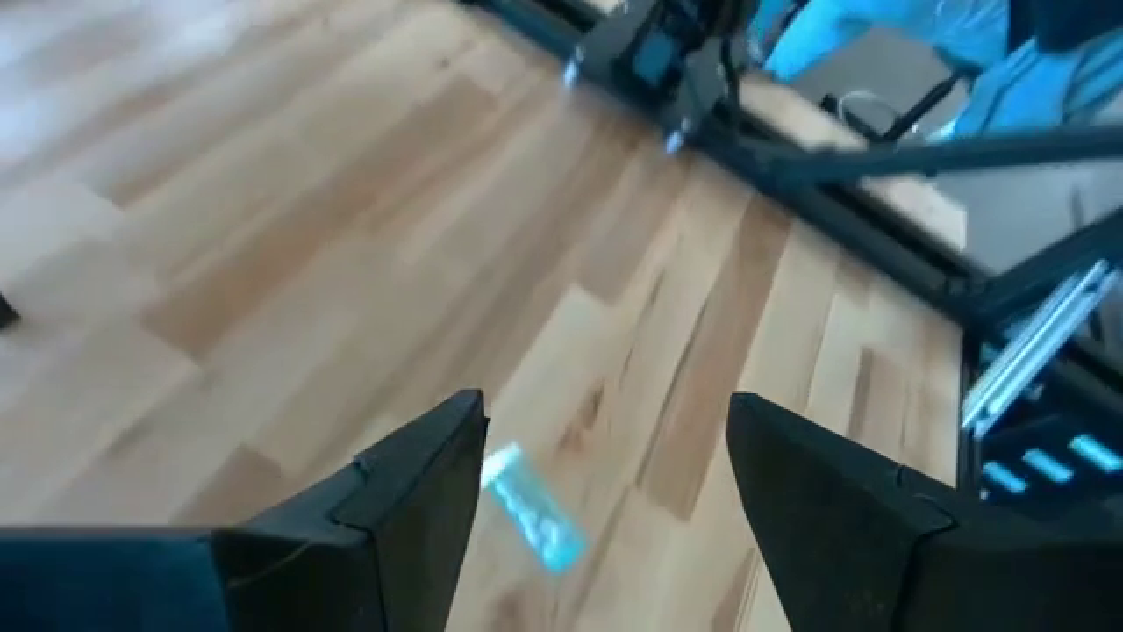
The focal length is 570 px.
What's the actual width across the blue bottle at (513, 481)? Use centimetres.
Around 2.4 centimetres.
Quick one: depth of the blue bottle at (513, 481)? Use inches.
Around 11.6 inches.
